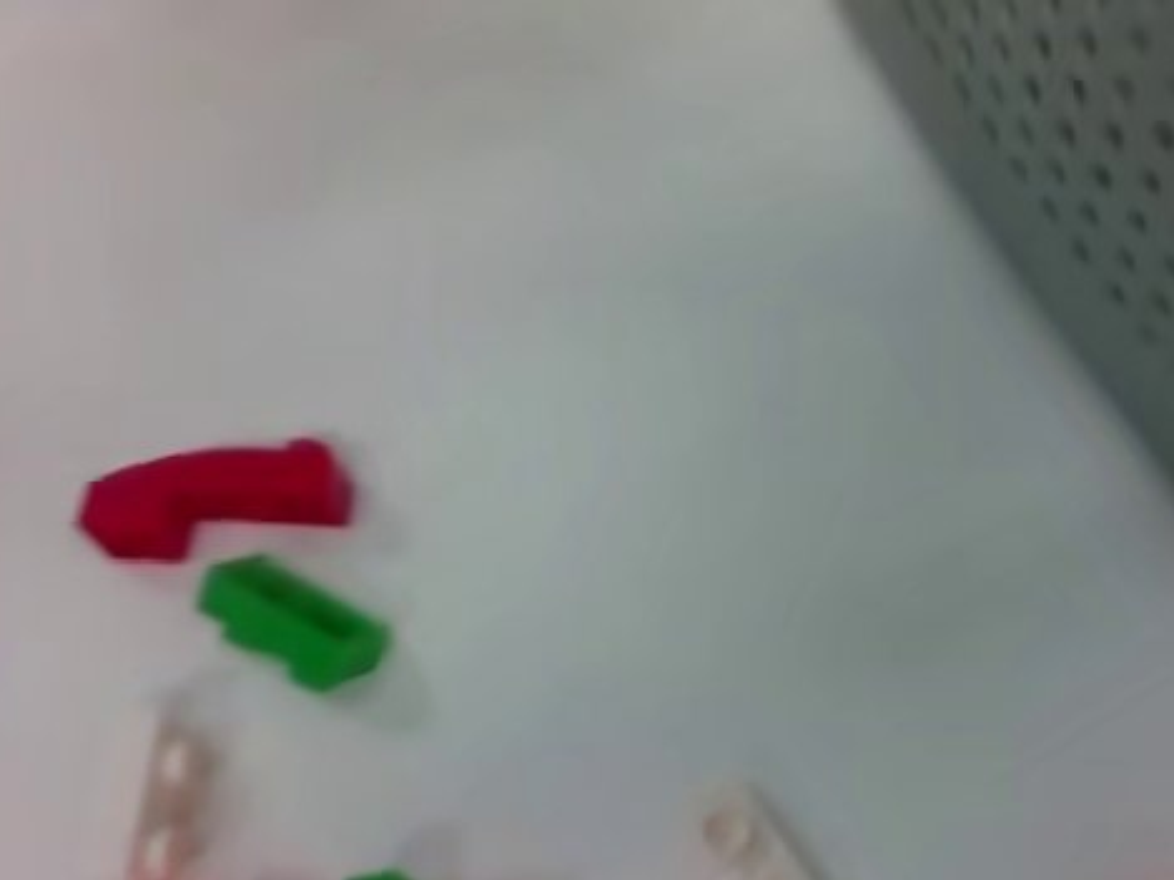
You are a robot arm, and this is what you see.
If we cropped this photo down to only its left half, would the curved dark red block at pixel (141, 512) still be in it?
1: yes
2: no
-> 1
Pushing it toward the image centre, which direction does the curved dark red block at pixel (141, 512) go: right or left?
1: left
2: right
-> 2
